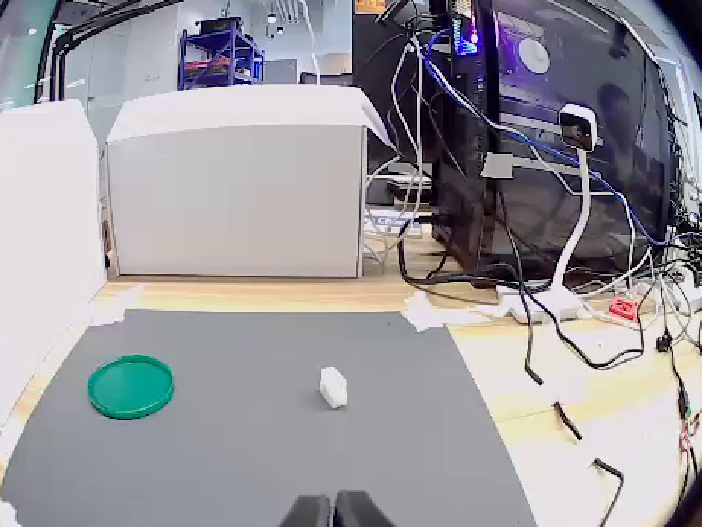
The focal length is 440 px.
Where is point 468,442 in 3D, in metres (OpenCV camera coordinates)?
(0.087, 0.129, 0.274)

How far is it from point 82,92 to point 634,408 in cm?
395.2

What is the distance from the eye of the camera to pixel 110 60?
297.4cm

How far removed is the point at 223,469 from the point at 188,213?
0.35m

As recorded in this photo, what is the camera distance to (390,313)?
46.5cm

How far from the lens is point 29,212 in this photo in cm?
30.0

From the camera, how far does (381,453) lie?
0.883 feet

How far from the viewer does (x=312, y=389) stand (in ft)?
1.11

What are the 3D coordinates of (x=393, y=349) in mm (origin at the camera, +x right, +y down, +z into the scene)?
(40, 80, 398)

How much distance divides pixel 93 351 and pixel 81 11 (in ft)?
11.91

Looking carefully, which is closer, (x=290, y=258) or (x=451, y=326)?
(x=451, y=326)

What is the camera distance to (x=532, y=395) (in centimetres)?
32.0

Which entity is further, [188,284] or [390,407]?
[188,284]

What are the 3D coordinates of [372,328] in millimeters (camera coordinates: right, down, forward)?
(22, 65, 434)

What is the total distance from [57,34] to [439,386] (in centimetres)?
350.0

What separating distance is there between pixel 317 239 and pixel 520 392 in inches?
12.14

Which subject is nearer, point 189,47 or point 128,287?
point 128,287

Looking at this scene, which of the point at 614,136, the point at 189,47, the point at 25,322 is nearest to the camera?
the point at 25,322

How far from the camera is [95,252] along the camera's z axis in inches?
18.39

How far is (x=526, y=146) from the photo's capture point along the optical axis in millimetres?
474

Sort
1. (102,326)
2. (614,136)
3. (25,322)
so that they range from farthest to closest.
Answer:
(614,136) > (102,326) > (25,322)

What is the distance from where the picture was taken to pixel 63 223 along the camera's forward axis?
0.38m

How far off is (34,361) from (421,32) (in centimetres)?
66.0
